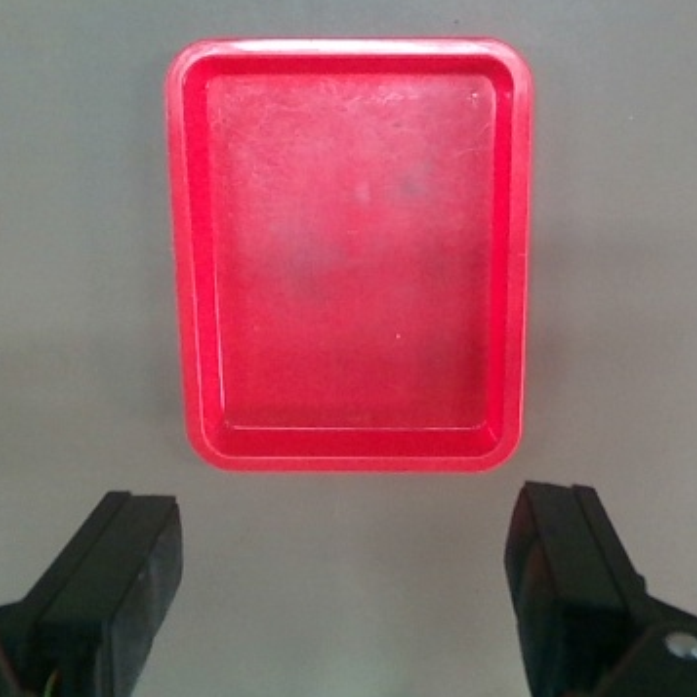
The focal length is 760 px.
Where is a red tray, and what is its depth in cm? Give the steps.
Pixel: (348, 174)
Opposite edges: (349, 40), (349, 469)
Size in pixels = 469 - 40 = 429 px
Actual size ≈ 33.1 cm
Depth = focal length · actual size / size in pixels = 760 · 33.1 / 429 = 58.6 cm
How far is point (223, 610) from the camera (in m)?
0.66
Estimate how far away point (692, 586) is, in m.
0.66
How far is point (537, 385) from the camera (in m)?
0.62
